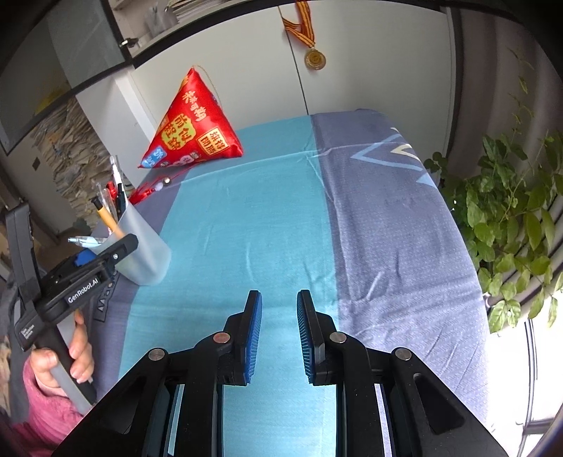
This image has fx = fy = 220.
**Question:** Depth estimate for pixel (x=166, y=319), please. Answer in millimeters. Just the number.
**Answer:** 206

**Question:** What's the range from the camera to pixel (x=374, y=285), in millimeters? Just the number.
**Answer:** 176

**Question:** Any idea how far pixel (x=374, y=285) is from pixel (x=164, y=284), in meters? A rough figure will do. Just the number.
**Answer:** 0.24

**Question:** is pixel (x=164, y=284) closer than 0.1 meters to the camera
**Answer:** no

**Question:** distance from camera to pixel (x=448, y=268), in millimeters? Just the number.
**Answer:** 161

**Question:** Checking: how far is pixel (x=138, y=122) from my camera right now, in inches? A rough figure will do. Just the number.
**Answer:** 22

